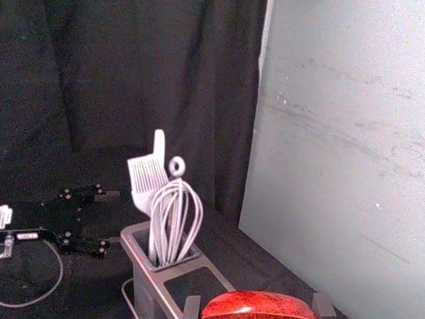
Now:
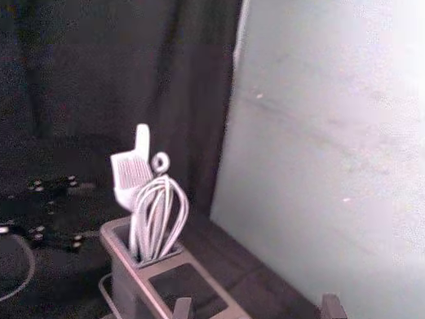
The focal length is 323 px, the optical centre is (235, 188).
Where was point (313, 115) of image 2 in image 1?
[340, 119]
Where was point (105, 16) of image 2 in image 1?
[133, 32]
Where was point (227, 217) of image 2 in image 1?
[255, 225]
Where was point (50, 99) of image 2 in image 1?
[83, 113]
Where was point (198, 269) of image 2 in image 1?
[215, 273]
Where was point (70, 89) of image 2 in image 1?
[101, 103]
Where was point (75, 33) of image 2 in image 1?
[105, 50]
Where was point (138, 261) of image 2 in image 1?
[156, 265]
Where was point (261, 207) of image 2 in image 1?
[289, 215]
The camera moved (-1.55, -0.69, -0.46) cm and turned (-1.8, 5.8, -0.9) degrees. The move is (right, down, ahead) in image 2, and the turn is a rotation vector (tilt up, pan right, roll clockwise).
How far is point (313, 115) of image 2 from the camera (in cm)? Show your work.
In image 1: (340, 119)
Lens distortion: small
Corrected for the turn = (340, 119) rotated by (1.8, -5.8, 0.9) degrees = (307, 112)
Disparity in x = 307 − 313 = -6 px, too small to triangulate
Depth by eye ≈ 76.4 cm
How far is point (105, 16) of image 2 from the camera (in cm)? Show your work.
In image 1: (133, 32)
Lens distortion: small
Corrected for the turn = (133, 32) rotated by (1.8, -5.8, 0.9) degrees = (96, 11)
Disparity in x = 96 − 105 = -9 px, too small to triangulate
Depth by eye ≈ 70.4 cm
